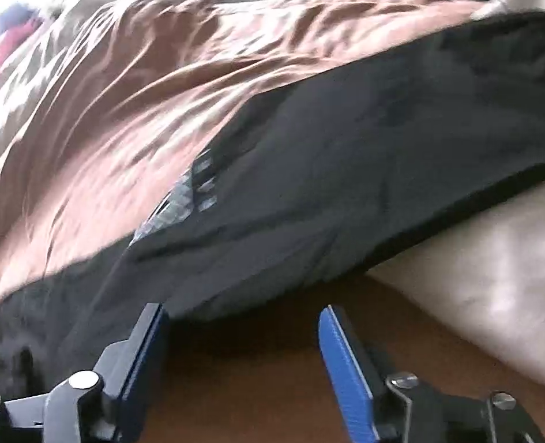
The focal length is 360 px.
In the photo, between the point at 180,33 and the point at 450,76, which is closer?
the point at 450,76

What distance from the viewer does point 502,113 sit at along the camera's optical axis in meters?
0.157

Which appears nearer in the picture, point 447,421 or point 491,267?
point 447,421

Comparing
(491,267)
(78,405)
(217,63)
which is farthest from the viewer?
(217,63)

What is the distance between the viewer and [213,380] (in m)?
0.196

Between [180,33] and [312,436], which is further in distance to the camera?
[180,33]

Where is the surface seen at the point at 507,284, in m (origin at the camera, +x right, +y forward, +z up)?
(0.096, 0.121, -0.025)

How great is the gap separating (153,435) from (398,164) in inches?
8.35

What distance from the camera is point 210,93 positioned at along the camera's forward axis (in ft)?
1.422

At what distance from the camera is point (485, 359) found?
0.136 m

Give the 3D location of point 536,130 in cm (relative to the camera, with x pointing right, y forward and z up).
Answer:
(13.3, 13.9, 4.4)

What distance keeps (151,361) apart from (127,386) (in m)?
0.015

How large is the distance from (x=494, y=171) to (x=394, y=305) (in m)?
0.084

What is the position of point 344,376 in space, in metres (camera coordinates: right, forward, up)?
(0.019, 0.084, -0.039)

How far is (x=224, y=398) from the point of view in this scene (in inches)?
7.30

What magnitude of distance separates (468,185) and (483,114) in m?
0.054

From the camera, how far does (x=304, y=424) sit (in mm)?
158

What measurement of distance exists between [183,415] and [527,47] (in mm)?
327

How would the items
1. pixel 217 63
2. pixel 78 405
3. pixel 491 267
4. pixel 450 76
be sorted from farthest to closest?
pixel 217 63, pixel 450 76, pixel 491 267, pixel 78 405

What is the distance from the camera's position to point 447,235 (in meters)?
0.144

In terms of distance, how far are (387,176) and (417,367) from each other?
92 mm

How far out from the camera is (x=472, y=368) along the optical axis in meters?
0.136

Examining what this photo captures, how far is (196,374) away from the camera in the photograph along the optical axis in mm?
203
